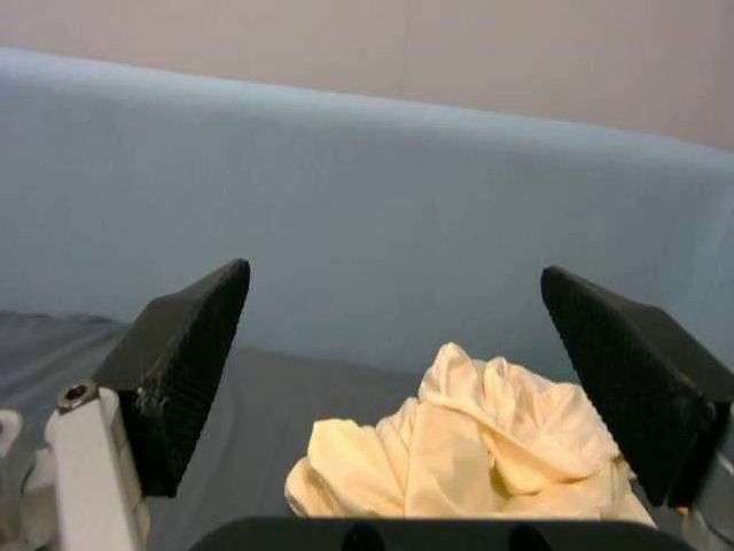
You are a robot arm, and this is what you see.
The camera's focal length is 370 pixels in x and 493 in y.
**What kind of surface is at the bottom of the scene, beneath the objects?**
A dark grey cloth-like surface

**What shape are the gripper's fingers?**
They are roughly wedge-shaped, tapering towards their tips.

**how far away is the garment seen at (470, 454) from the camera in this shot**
around 393 mm

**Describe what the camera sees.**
A crumpled piece of pale yellow fabric lies on a dark grey surface, between the two black fingers of a gripper. Behind it is a light blue upright panel, with a plain pinkish-beige wall above.

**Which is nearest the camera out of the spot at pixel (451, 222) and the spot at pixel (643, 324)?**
the spot at pixel (643, 324)

